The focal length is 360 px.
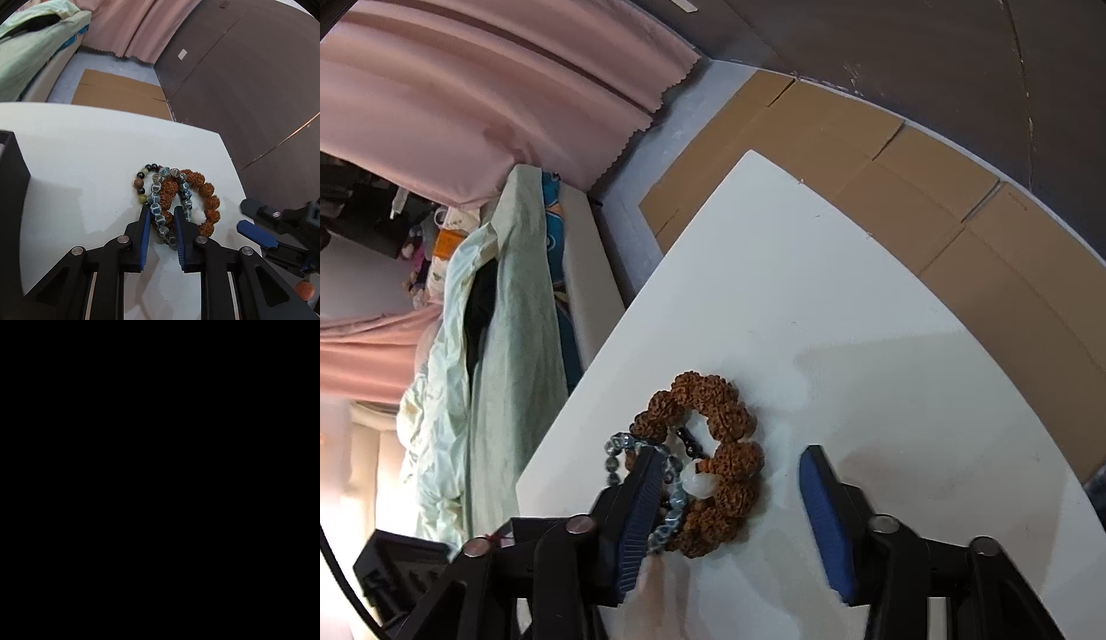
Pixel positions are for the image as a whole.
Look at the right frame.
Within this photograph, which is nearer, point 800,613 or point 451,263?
point 800,613

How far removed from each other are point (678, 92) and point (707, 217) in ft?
5.059

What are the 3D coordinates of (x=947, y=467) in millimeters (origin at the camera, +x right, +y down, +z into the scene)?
(80, 48, 95)

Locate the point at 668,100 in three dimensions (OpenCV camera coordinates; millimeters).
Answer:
(-208, -1014, 1441)

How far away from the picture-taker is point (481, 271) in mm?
719

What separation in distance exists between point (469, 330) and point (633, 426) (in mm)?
690

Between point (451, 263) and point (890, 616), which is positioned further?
point (451, 263)

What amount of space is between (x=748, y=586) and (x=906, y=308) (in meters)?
0.142

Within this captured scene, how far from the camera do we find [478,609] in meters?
0.041

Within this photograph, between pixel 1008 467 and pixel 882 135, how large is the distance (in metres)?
0.773

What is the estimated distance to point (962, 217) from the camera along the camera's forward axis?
0.498 m

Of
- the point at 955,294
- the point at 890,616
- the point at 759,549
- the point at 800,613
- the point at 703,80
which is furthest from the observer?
the point at 703,80

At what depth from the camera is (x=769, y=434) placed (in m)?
0.153

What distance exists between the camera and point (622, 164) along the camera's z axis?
5.056 feet

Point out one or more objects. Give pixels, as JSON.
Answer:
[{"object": "glass beads", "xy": [618, 448]}, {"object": "brown bracelet", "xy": [721, 469]}]

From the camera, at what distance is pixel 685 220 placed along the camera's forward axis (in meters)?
1.036

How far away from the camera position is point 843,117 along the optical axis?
2.413ft

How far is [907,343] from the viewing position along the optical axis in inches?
4.70
